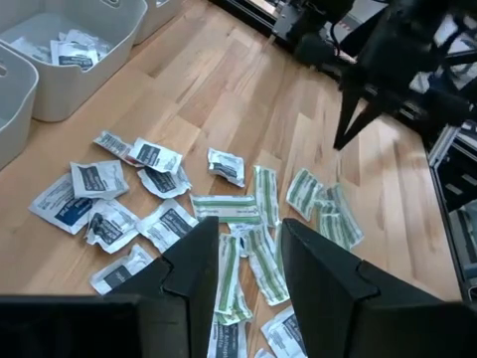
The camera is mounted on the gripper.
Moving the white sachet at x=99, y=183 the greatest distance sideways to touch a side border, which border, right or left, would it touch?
Right.
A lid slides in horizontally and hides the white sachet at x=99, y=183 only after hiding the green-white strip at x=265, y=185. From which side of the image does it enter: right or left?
Right.
